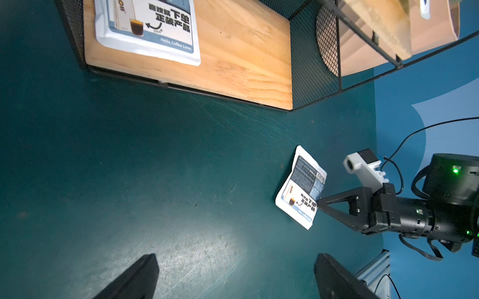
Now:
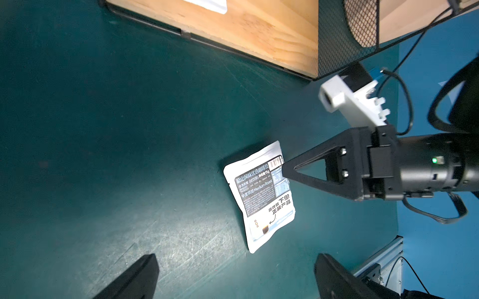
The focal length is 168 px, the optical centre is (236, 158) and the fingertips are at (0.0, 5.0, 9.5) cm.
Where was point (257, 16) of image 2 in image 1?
[232, 62]
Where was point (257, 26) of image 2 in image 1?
[231, 71]
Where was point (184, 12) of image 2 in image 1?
[161, 67]
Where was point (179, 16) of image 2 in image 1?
[155, 70]
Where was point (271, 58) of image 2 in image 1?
[246, 98]
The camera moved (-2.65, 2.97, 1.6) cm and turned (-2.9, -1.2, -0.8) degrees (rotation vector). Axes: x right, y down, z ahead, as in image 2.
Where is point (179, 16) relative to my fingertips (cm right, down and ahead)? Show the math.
Same point in image 1: (155, 70)
Lens distortion: small
Without the rotation = (155, 70) rotated by (2.9, 1.2, 0.8) degrees = (158, 59)
Shift in y = 59 − 16 = 43 px
Pixels from centre = 59 − 158 = -99 px
Depth = (focal length × move down − pixels from centre × move ahead) / shift = (168 × 2.97 − (-99) × 1.6) / 43 = (498.96 − (-158.4)) / 43 = 657.36 / 43 = 15.3 cm
Right of the camera ≈ -5.3 cm
Down from the camera ≈ -12.2 cm
From the fingertips = (right, down, depth) − fingertips = (-5.3, -12.2, 15.3) − (0.0, 5.0, 9.5) = (-5.3, -17.2, 5.8) cm
Would the fingertips close on that exact spot? no
